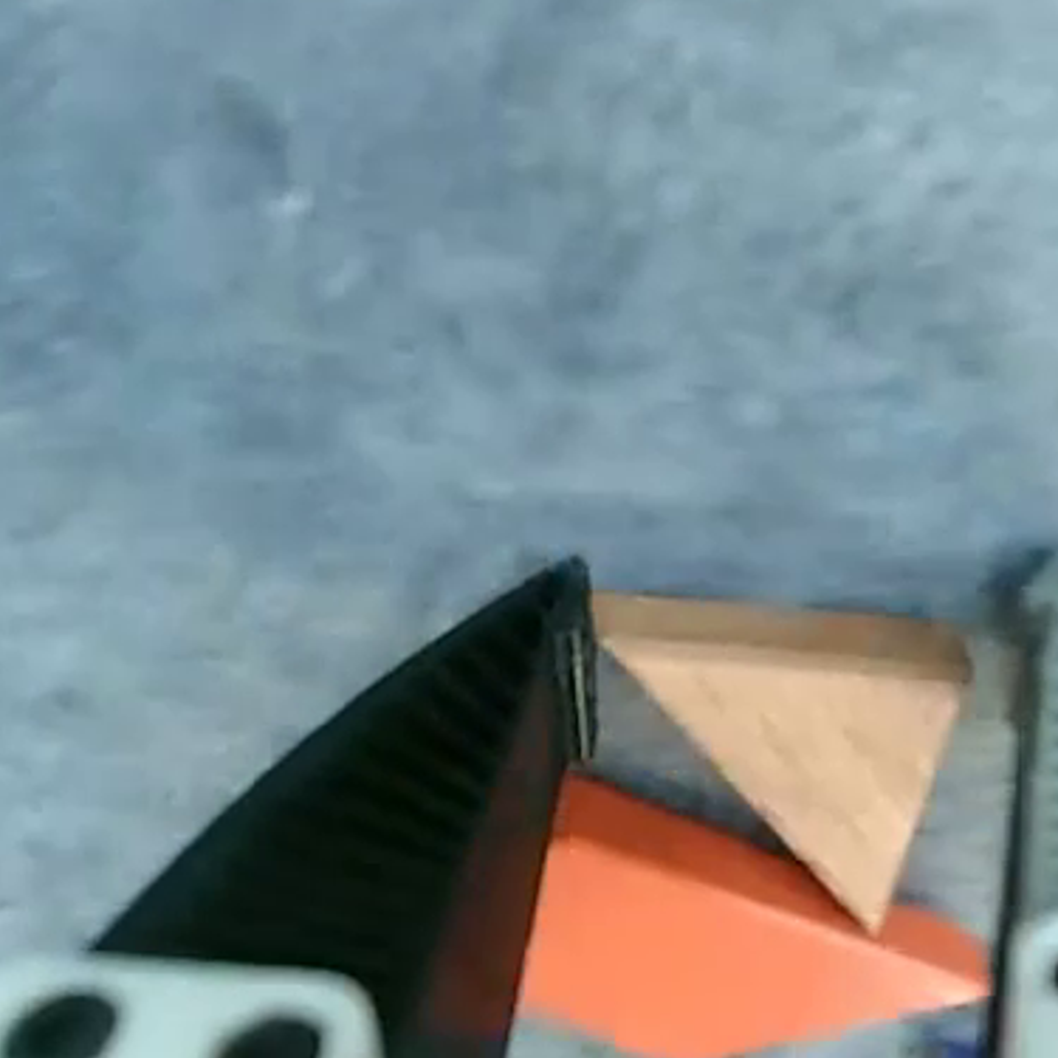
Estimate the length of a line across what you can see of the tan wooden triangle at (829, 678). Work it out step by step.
Physical span ≈ 2.2 cm
Endpoints: (724, 776), (897, 615)
Apparent span = sqrt((897 - 724)^2 + (776 - 615)^2) = 236 px
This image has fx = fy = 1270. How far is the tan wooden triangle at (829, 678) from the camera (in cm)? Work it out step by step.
Distance from the camera = focal length * physical span / apparent span = 1270 * 2.2 / 236 = 11.8 cm
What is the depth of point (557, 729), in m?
0.118
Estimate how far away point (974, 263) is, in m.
0.100
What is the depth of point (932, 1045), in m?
0.146
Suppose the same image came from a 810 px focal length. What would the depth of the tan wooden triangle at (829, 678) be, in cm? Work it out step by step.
Distance from the camera = focal length * physical span / apparent span = 810 * 2.2 / 236 = 7.6 cm
